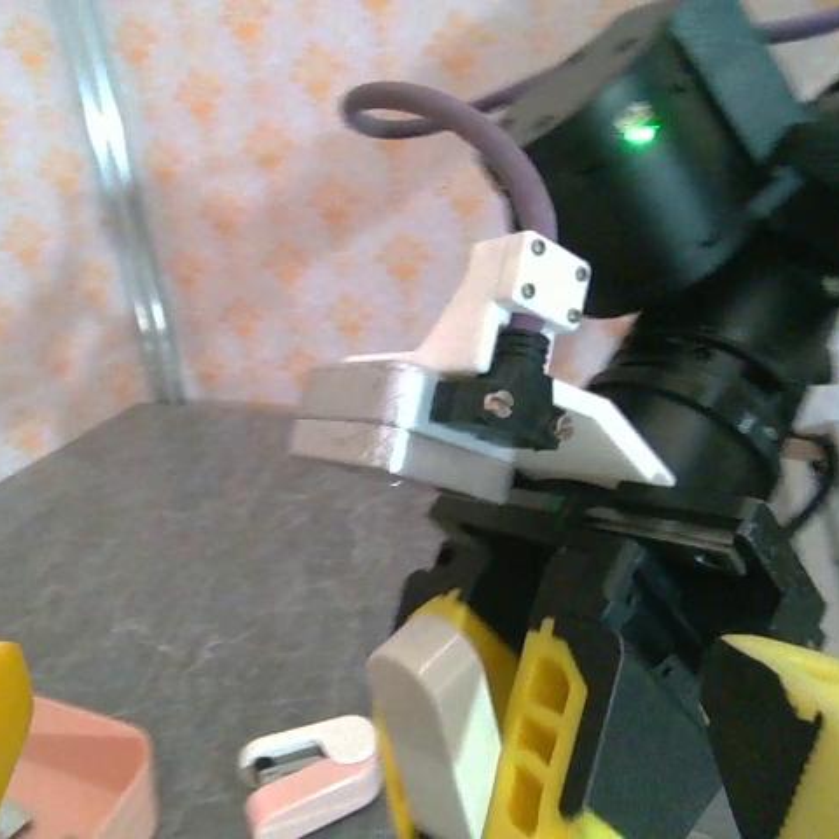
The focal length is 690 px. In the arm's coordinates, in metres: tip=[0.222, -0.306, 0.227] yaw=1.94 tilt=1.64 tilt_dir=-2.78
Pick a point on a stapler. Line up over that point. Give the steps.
Stapler: pixel (308, 780)
Where the gripper would land: below the image
Gap right in the image ≈ -0.047 m
Gap up in the image ≈ 0.148 m
Image right, in the arm's axes = (cos(yaw), sin(yaw)) = (cos(1.94), sin(1.94)) = (-0.361, 0.933)
Image up, in the arm's axes = (-sin(yaw), cos(yaw)) = (-0.933, -0.361)
Move = gap right · image right + gap up · image up = -0.047 · (-0.361, 0.933) + 0.148 · (-0.933, -0.361) = (-0.121, -0.097) m
Goal = tip + move = (0.222, -0.306) + (-0.121, -0.097) = (0.101, -0.403) m
Distance to move = √((-0.121)² + (-0.097)²) = 0.155 m
Lined up before the move (within 0.02 m)? 0.155 ≥ 0.02, so no
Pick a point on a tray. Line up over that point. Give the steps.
Tray: pixel (98, 780)
Where the gripper would land: below the image
Gap right in the image ≈ -0.156 m
Gap up in the image ≈ 0.171 m
Image right, in the arm's axes = (cos(yaw), sin(yaw)) = (cos(1.94), sin(1.94)) = (-0.361, 0.933)
Image up, in the arm's axes = (-sin(yaw), cos(yaw)) = (-0.933, -0.361)
Move = gap right · image right + gap up · image up = -0.156 · (-0.361, 0.933) + 0.171 · (-0.933, -0.361) = (-0.103, -0.207) m
Goal = tip + move = (0.222, -0.306) + (-0.103, -0.207) = (0.119, -0.513) m
Distance to move = √((-0.103)² + (-0.207)²) = 0.231 m
Lined up before the move (within 0.02 m)? 0.231 ≥ 0.02, so no
